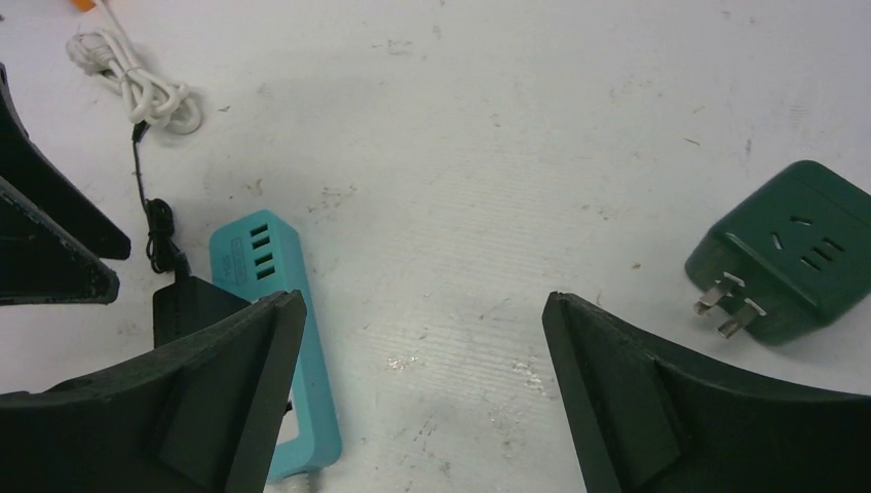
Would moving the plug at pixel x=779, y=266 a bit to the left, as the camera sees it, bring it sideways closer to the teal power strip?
yes
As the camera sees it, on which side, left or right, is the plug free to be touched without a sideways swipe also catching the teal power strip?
right
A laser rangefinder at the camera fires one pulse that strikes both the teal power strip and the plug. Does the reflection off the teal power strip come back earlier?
no
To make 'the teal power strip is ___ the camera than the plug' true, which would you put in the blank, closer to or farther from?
farther from
